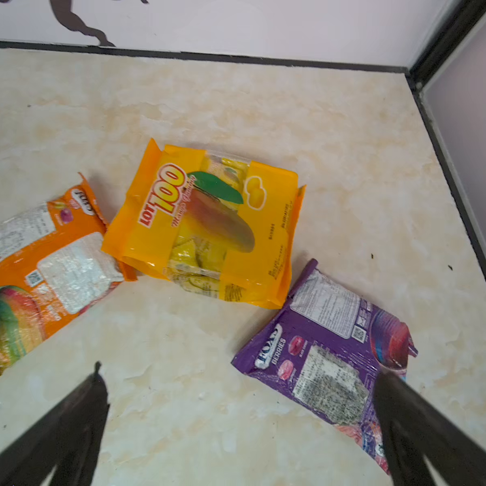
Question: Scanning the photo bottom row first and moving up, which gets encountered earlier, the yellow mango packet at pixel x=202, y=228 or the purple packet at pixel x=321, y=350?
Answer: The purple packet

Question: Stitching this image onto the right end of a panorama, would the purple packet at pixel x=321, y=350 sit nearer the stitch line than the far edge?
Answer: No

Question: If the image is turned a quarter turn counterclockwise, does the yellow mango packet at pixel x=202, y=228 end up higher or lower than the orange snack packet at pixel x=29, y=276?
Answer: Higher

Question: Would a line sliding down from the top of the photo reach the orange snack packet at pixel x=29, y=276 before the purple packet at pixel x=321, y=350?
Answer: Yes

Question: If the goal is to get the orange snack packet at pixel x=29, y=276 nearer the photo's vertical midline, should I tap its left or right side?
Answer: Left

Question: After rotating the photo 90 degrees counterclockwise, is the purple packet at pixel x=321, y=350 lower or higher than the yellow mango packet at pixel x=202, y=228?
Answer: Higher

